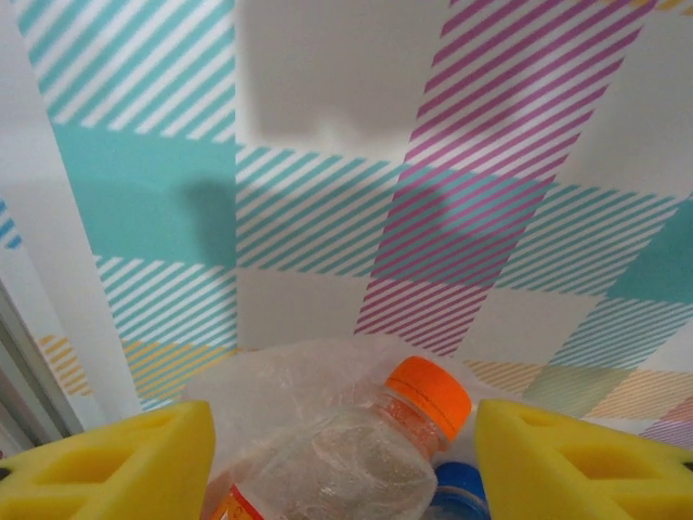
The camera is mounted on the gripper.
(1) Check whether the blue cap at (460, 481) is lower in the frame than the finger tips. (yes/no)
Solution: Yes.
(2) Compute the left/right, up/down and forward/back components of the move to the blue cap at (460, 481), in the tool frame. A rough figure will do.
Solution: In the end effector's own frame, reaching the blue cap at (460, 481) takes a move of 5 centimeters to the right, 10 centimeters down and 6 centimeters forward.
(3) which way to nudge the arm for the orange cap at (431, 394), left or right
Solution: Should be right.
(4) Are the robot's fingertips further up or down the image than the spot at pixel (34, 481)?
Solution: The robot's fingertips are further up in the image.
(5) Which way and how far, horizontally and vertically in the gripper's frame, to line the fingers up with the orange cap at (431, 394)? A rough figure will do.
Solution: Go 3 centimeters to the right and 3 centimeters down.
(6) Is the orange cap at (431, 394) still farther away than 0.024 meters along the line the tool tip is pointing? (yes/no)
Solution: yes
